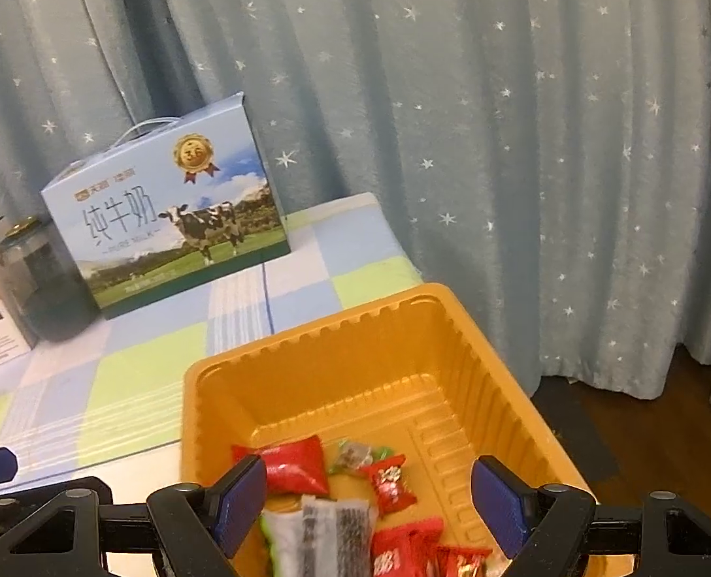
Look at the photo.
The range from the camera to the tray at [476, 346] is 31.4 centimeters.
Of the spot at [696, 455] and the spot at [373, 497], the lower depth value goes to the spot at [373, 497].
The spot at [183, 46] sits 62.2 centimeters from the camera.
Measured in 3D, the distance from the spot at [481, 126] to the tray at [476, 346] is 57.8 centimeters.
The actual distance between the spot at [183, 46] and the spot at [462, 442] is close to 64.0 centimeters.
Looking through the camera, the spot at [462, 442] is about 32.7 centimeters away.
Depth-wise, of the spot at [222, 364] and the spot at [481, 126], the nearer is the spot at [222, 364].
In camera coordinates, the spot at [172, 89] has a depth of 71.9 centimeters.
